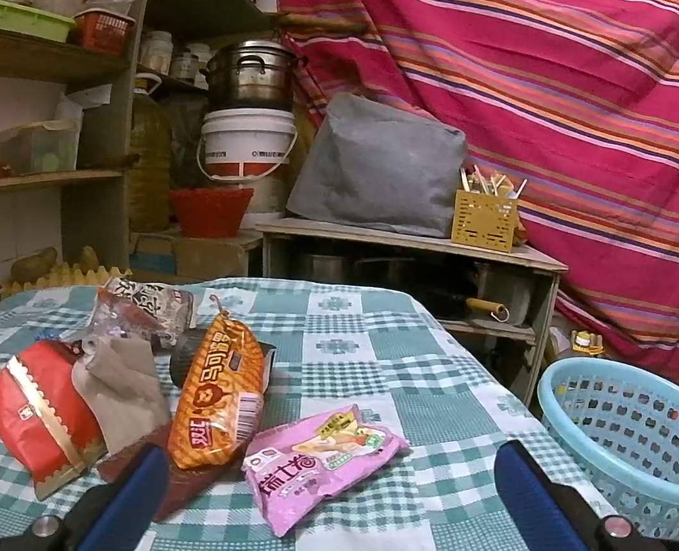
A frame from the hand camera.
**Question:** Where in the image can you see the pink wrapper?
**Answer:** (x=319, y=464)

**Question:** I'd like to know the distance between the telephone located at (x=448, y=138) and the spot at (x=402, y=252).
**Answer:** I'd need a view that shows the telephone, and this one doesn't.

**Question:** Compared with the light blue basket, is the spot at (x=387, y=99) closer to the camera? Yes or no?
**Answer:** no

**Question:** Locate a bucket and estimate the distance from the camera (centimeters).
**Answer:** (x=247, y=143), 110.6 centimeters

